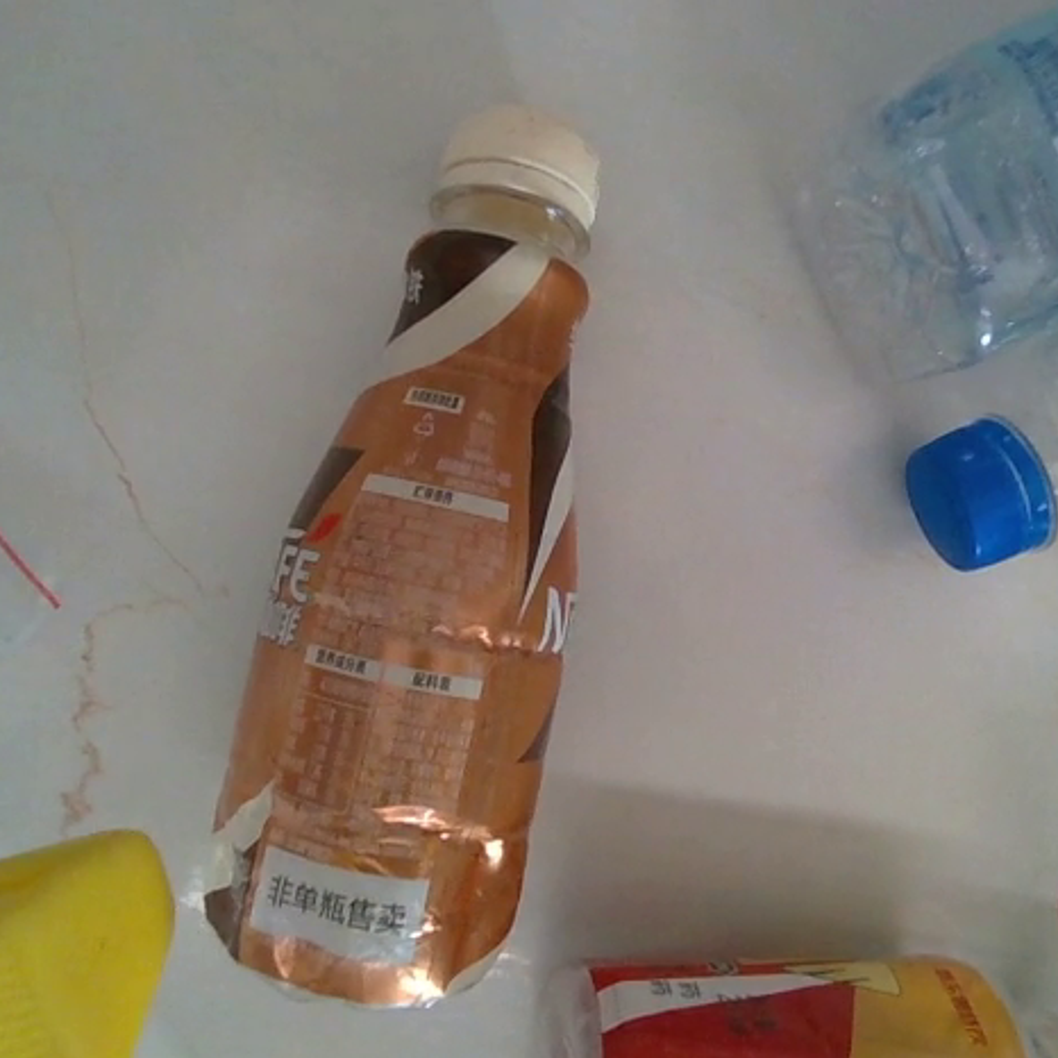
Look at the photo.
Prompt: If you stretched a string from the blue cap located at (979, 496) straight to the tabletop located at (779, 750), how long would it be? Give it in centimeters.
Response: approx. 7.7 cm

Prompt: From this photo, how wide is the brown bottle located at (416, 659)? Give it in centimeters.
Response: approx. 5.2 cm

Prompt: What would a ruler say the brown bottle located at (416, 659) is, lengthwise? Give it in centimeters.
Response: approx. 16.6 cm

Prompt: Which one is deeper in the image, the blue cap or the tabletop?
Response: the tabletop

Prompt: how far is the brown bottle located at (416, 659) from the red-labelled bottle located at (802, 1022) in real life
Give it in centimeters.
Response: approx. 10.6 cm

